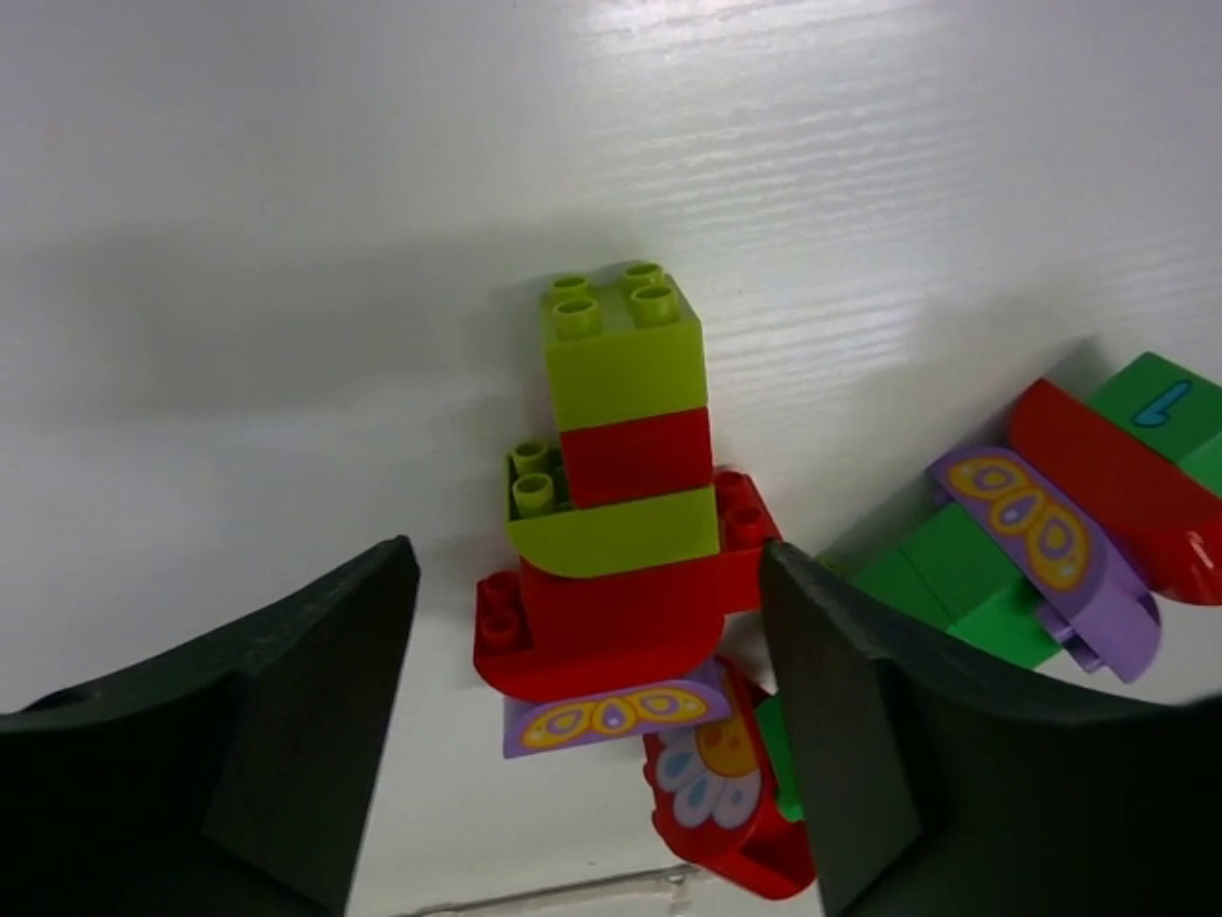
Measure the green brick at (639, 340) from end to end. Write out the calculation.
Real span ≈ 3.0 cm
Edges: (546, 356), (701, 331)
Apparent span = √((701 - 546)² + (356 - 331)²) = 157 px
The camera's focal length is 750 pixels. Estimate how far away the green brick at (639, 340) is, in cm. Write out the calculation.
Distance = focal length × real span / apparent span = 750 × 3.0 / 157 = 14.3 cm
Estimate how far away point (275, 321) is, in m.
0.165
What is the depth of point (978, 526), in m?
0.186
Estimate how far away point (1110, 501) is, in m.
0.165
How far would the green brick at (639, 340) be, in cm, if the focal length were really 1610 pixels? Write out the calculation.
Distance = focal length × real span / apparent span = 1610 × 3.0 / 157 = 30.8 cm
